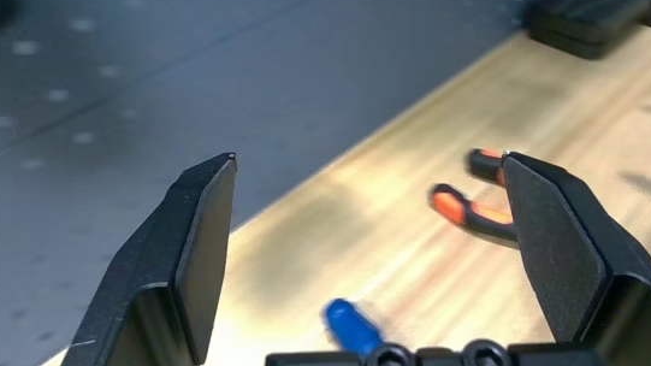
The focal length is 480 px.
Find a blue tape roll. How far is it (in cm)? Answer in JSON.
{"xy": [353, 330], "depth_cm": 24.8}
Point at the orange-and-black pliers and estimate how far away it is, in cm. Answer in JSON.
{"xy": [481, 220], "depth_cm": 30.1}
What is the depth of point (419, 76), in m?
0.400
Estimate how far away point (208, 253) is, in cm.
9.8
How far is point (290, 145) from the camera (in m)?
0.328
